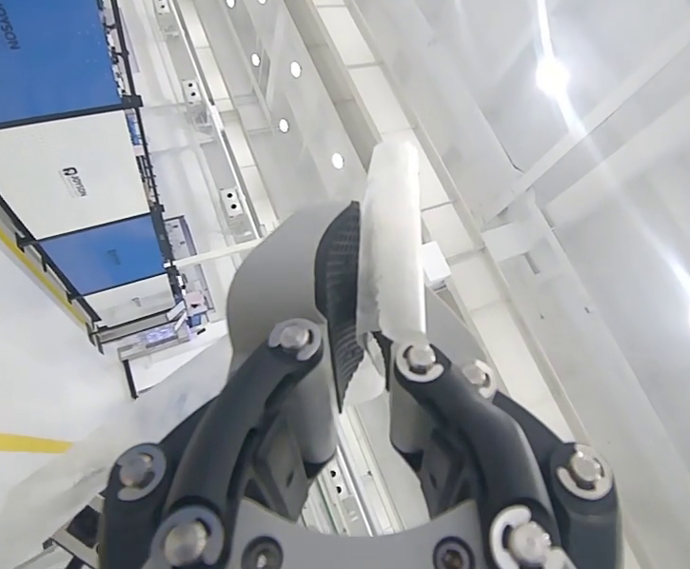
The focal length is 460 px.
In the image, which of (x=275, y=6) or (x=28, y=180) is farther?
(x=275, y=6)

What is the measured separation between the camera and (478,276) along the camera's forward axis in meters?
8.604

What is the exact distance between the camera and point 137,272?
5.056m

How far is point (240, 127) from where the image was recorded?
1037.9cm

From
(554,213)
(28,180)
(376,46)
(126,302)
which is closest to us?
(28,180)

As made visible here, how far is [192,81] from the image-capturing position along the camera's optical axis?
32.598 feet

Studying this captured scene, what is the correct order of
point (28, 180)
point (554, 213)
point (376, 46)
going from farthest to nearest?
point (376, 46) → point (554, 213) → point (28, 180)

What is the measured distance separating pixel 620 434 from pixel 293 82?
9542 mm

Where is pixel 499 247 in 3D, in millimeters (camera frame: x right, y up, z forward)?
(2943, 697, 8544)

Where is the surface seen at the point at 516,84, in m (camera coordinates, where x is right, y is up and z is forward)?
(2.975, 3.471, 7.475)

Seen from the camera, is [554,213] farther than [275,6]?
No

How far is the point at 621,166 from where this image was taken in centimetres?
630.6

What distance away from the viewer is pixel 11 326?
10.208 ft

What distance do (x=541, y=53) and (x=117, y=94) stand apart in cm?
668.4

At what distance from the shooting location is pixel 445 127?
886.7cm

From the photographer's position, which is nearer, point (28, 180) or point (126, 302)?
point (28, 180)

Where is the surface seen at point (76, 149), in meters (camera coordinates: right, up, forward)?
(-1.819, 0.908, 3.007)

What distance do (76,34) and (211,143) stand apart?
315.12 inches

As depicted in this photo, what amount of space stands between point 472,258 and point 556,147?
2.544 metres

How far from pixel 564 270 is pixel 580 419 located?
2.718 metres

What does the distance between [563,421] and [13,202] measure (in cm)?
856.8

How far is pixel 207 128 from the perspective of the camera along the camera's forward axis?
9.875 m

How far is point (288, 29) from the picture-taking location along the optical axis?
31.964 feet
